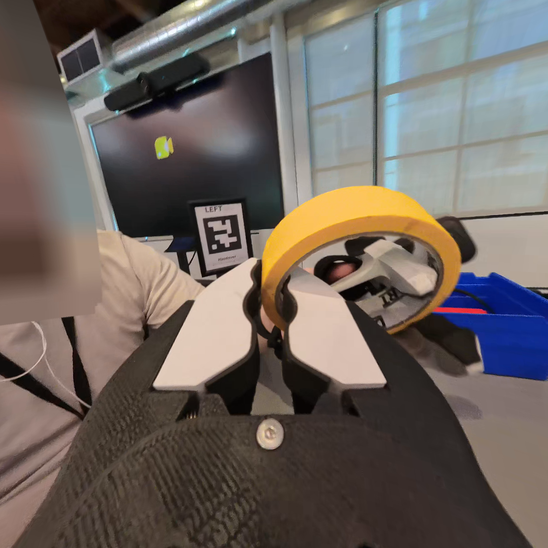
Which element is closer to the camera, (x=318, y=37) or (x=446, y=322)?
(x=446, y=322)

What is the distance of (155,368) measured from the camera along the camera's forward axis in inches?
2.69

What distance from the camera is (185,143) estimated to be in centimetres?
160.7

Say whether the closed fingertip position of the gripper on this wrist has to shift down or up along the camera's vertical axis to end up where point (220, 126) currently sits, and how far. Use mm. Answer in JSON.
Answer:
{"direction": "up", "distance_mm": 941}

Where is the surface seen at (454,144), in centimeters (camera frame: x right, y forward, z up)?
(178.1, 226.8, 127.9)

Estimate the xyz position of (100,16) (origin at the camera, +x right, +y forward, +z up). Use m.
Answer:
(-1.907, 2.533, 2.832)

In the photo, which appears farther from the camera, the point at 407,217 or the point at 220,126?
the point at 220,126

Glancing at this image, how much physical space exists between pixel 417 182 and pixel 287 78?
1.828 m

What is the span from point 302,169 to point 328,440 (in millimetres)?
3051

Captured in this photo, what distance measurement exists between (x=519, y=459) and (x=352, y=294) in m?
0.270

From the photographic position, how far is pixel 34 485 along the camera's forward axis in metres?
0.281

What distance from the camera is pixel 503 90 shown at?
6.726 ft

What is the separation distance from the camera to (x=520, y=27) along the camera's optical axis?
191.6cm

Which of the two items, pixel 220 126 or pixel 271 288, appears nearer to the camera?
pixel 271 288

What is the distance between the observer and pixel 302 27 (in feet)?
7.893

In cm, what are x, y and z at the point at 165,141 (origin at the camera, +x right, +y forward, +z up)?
(-78.7, 166.2, 96.0)

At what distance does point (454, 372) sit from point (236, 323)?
0.322 feet

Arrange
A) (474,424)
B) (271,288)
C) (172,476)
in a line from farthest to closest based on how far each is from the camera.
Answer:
(474,424)
(271,288)
(172,476)

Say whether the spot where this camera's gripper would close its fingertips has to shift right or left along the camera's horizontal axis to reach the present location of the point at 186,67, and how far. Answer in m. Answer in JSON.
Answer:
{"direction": "left", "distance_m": 0.519}

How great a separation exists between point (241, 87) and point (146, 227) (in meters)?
1.277

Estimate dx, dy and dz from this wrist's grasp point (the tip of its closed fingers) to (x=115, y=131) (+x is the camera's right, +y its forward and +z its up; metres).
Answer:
(-1.243, 1.660, 1.110)

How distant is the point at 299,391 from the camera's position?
2.94 inches

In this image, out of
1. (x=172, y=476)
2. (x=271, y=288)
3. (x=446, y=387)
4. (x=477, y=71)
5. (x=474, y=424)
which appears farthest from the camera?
(x=477, y=71)

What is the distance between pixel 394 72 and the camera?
7.500 feet

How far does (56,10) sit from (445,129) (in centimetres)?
409.7

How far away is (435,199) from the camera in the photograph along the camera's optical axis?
243.8 centimetres

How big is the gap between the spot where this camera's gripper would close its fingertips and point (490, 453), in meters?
0.314
